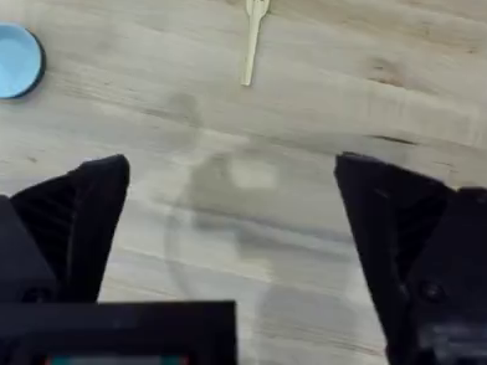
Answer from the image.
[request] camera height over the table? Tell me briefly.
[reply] The lens's height over the table is 48.9 cm.
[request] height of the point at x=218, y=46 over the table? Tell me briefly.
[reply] Relative to the table, the height of the point at x=218, y=46 is 0.0 cm.
